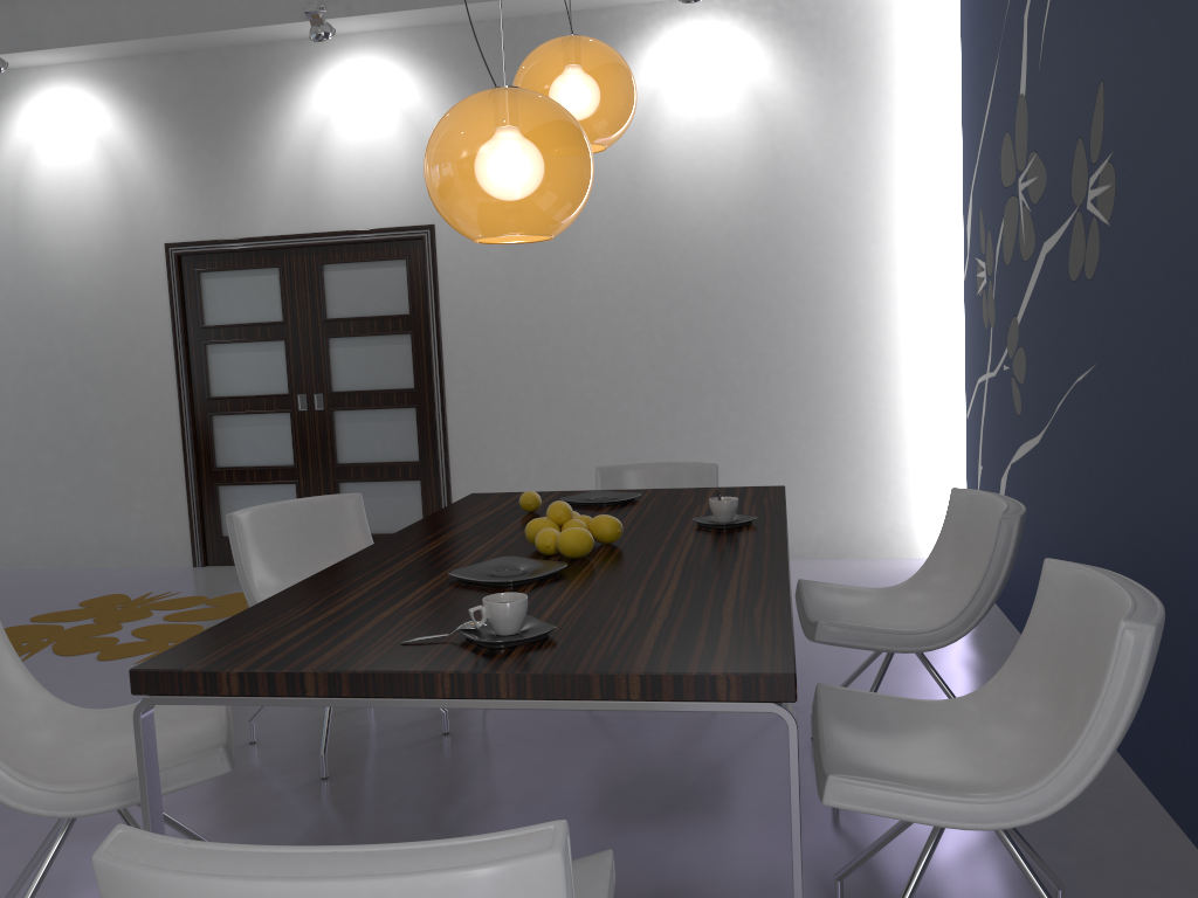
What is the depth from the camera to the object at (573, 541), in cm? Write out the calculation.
Edge pixels: (556, 543), (594, 543)
Real span across the line of sight ≈ 9.3 cm
Span in pixels = 594 - 556 = 38 px
Focal length ≈ 1040 px
Distance = focal length × real span / span in pixels = 1040 × 9.3 / 38 = 254.5 cm
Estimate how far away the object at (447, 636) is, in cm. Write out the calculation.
Edge pixels: (403, 645), (483, 621)
Real span across the line of sight ≈ 15.1 cm
Span in pixels = √((483 - 403)² + (645 - 621)²) = 84 px
Distance = focal length × real span / span in pixels = 1040 × 15.1 / 84 = 187.0 cm
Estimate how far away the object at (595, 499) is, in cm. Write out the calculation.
Edge pixels: (559, 498), (639, 498)
Real span across the line of sight ≈ 26.4 cm
Span in pixels = 639 - 559 = 80 px
Distance = focal length × real span / span in pixels = 1040 × 26.4 / 80 = 343.2 cm
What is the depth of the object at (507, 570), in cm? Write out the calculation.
Edge pixels: (451, 570), (559, 570)
Real span across the line of sight ≈ 24.7 cm
Span in pixels = 559 - 451 = 108 px
Distance = focal length × real span / span in pixels = 1040 × 24.7 / 108 = 237.9 cm
